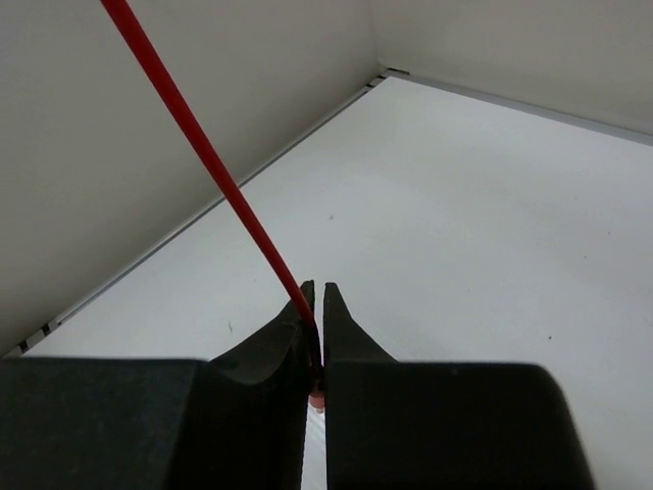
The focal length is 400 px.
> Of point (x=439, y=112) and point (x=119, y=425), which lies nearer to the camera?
point (x=119, y=425)
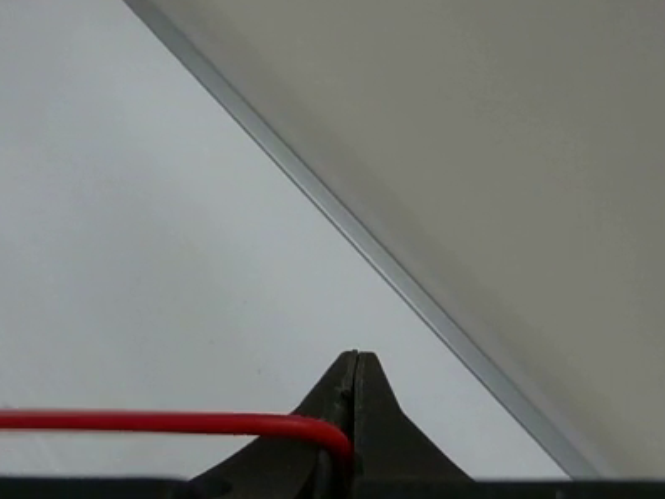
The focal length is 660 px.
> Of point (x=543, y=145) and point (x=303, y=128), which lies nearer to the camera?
point (x=543, y=145)
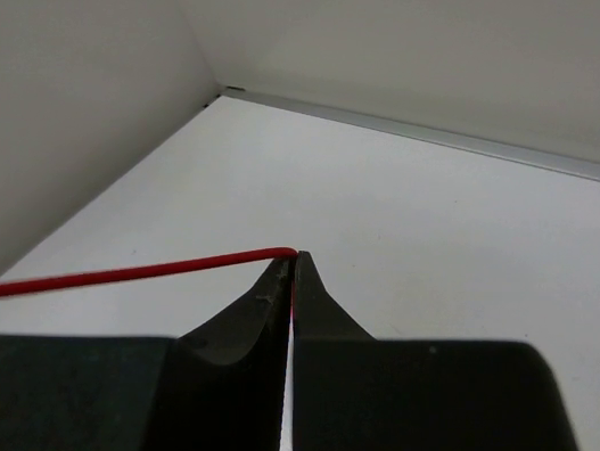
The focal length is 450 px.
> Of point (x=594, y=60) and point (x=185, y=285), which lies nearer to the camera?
point (x=594, y=60)
